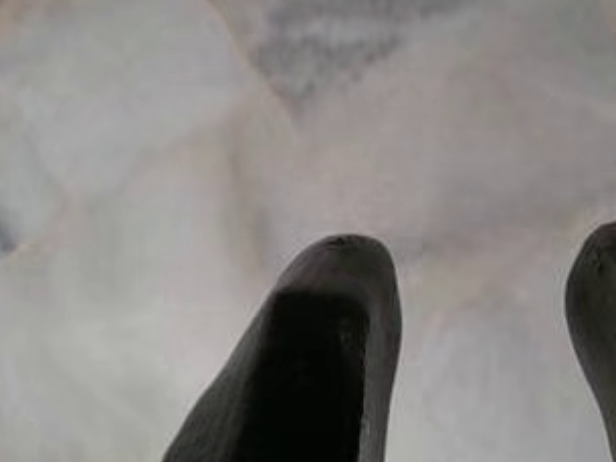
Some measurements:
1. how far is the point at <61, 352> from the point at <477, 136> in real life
The distance is about 47.1 centimetres.
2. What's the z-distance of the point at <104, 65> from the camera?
83.7 centimetres.
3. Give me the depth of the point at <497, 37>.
It's 65.6 centimetres away.
